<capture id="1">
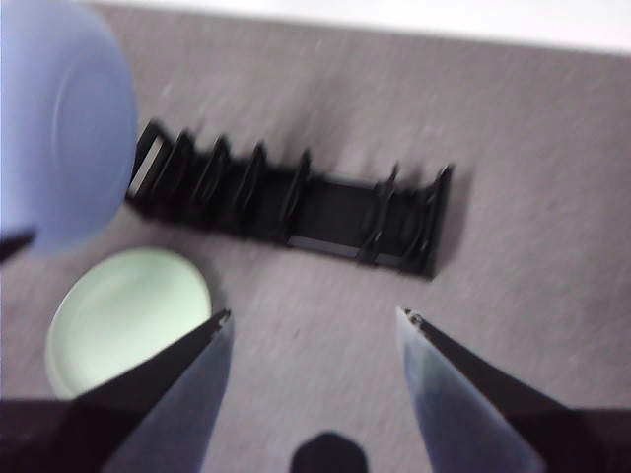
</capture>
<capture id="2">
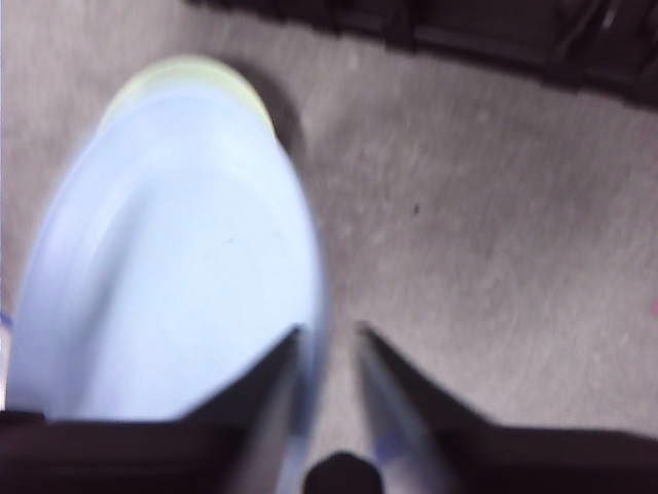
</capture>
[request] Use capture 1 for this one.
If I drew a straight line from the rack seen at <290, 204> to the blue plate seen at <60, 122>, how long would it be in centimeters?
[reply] 28.5cm.
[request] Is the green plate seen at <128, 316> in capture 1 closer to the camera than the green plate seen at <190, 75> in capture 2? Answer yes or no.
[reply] No.
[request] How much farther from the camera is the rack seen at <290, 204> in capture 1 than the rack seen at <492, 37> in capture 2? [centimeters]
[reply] 25.9cm.
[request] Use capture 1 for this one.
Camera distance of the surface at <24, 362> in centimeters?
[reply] 55.3cm.
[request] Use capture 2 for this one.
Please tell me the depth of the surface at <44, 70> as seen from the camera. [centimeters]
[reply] 47.5cm.
